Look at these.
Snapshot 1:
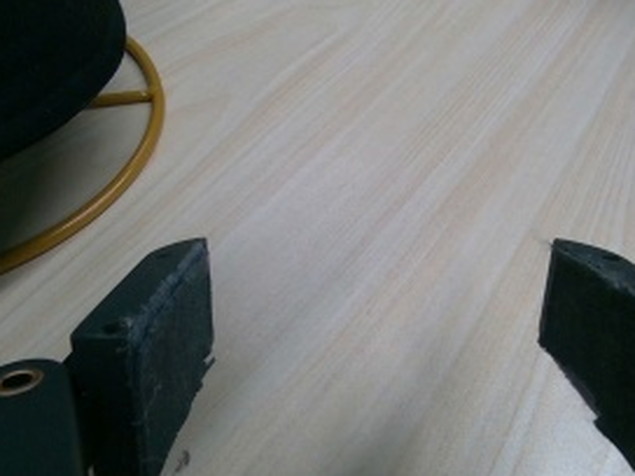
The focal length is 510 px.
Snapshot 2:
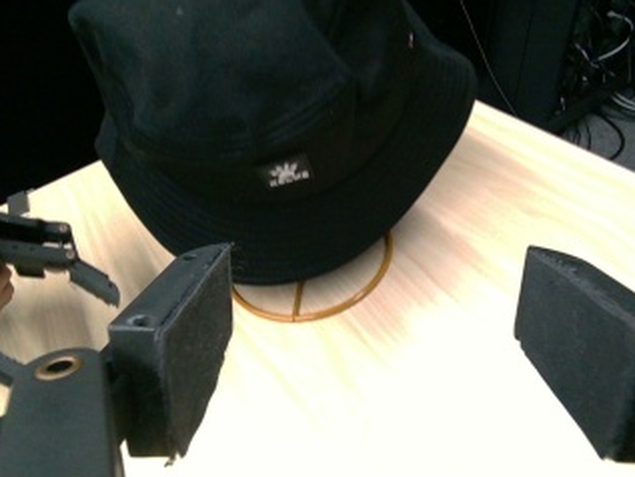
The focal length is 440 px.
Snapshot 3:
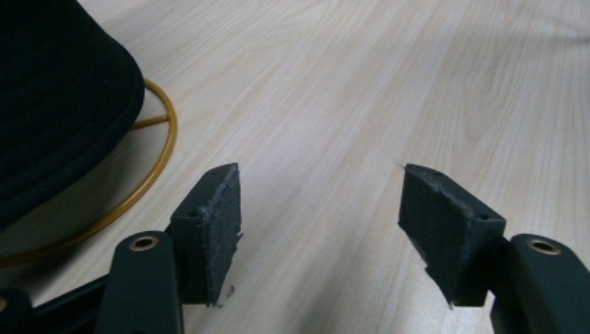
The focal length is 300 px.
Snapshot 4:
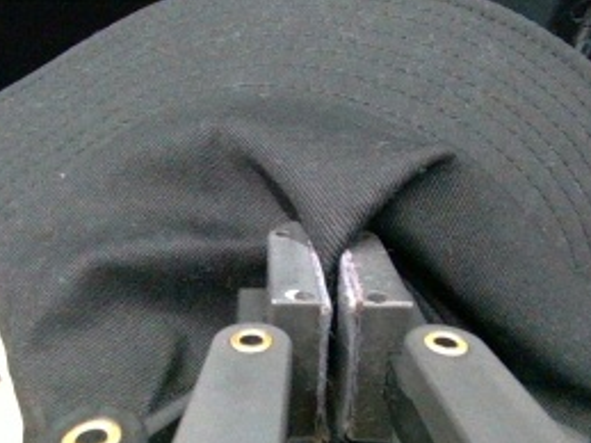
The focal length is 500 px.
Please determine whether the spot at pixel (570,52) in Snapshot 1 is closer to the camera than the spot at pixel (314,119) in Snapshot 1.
nope
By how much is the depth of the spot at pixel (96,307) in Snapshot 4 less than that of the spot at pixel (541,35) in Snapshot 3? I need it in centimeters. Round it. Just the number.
16
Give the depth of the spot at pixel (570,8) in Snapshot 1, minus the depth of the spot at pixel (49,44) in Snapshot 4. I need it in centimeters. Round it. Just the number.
-79
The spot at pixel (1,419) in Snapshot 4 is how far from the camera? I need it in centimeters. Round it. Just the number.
38
